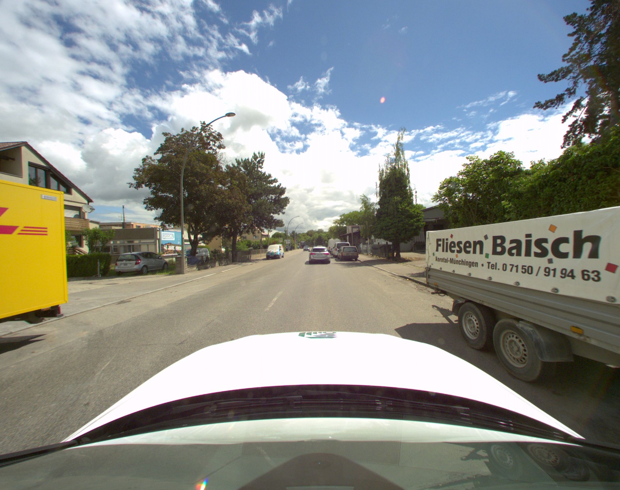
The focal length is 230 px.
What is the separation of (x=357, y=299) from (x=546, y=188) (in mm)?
5345

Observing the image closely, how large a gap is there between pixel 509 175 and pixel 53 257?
12229 millimetres

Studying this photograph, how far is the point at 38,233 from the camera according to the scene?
4.13 m

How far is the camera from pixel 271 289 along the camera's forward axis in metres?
8.28

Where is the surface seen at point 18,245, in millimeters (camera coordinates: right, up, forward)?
(-4896, -29, 3842)

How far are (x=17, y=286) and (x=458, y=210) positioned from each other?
14.7 metres

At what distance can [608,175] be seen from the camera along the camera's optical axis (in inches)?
181

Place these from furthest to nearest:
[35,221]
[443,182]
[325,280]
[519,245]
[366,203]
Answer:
1. [366,203]
2. [443,182]
3. [325,280]
4. [35,221]
5. [519,245]

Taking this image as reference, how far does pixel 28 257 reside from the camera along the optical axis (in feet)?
13.0

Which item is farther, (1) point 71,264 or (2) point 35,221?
(1) point 71,264

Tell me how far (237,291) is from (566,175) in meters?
9.51

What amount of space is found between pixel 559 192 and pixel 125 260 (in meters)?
21.1

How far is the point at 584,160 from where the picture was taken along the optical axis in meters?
4.85

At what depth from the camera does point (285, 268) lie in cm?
1622

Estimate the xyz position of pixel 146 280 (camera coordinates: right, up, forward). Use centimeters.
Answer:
(-876, -192, 1214)

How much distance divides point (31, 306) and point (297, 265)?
14522 mm

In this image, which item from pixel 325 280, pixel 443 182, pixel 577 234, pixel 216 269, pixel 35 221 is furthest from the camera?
pixel 216 269

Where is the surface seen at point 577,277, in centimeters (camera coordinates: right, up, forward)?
(219, -28, 193)

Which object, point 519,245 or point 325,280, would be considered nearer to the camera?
point 519,245

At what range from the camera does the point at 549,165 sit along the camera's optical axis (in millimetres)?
5763

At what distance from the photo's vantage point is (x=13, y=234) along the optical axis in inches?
149

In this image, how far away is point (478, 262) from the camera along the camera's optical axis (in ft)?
10.4

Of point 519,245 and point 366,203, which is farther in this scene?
point 366,203
